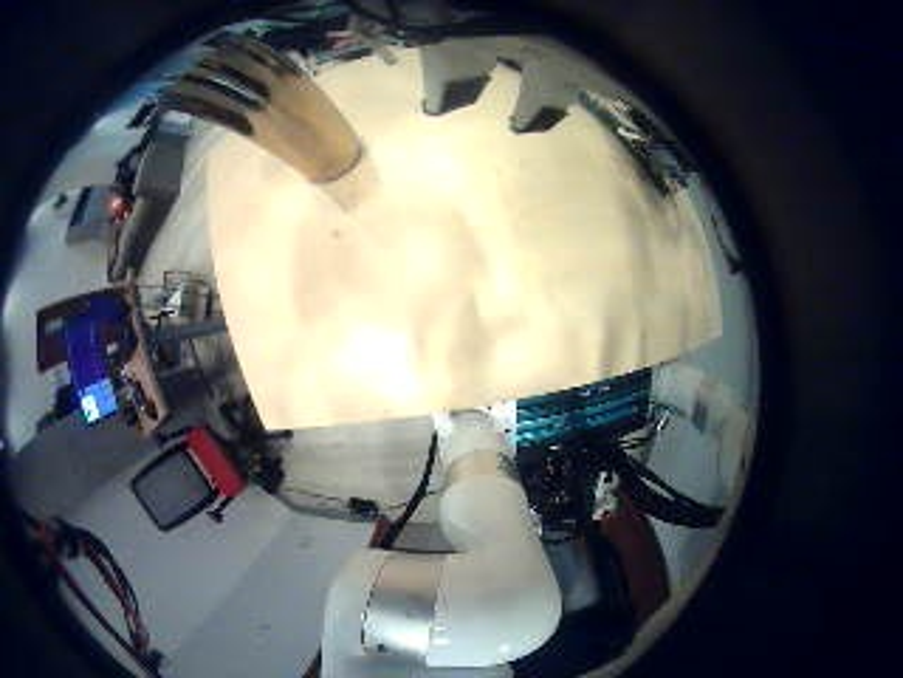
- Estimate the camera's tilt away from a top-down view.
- 8 deg
